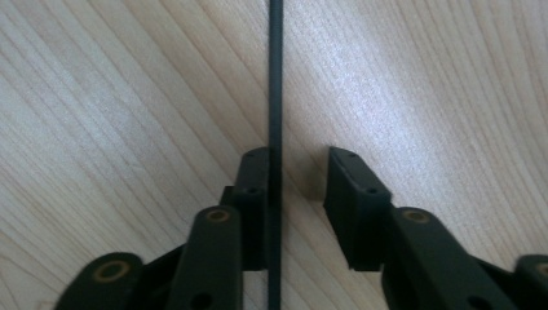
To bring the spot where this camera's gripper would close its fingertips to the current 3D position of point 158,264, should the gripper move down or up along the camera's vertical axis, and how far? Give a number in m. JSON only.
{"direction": "down", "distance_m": 0.018}

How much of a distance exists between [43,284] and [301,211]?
115 millimetres

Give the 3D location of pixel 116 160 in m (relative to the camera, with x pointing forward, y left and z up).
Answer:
(0.109, 0.061, -0.002)

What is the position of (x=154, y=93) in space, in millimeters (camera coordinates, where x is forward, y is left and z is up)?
(104, 44, 23)

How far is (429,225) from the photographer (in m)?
0.07

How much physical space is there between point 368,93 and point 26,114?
130 millimetres

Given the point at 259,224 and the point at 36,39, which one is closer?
the point at 259,224

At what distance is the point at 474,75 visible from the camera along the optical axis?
0.10m

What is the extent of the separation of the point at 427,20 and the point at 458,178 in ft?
0.20

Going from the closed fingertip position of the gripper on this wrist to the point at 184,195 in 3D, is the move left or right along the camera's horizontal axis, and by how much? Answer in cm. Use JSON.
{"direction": "left", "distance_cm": 4.4}

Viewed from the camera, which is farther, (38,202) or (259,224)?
(38,202)

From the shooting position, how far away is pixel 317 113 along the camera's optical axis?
0.10 metres

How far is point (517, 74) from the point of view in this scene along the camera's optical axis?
102 mm

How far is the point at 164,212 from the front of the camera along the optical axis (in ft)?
0.37

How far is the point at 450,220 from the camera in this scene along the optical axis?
112 mm

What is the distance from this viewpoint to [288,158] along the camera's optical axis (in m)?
0.11

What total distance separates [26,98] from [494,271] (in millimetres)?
156

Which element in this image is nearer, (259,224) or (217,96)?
(259,224)

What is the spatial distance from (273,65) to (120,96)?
0.191 ft

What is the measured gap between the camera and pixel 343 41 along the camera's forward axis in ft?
0.33

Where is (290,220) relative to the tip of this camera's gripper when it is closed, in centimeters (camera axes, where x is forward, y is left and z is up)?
(0.1, 0.2, -2.0)

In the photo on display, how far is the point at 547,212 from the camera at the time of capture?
0.11 metres

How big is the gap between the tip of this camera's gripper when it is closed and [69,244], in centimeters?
9.9

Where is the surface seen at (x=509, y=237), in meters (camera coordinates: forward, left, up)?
(0.113, -0.096, -0.034)

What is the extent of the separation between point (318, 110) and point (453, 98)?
0.164 feet
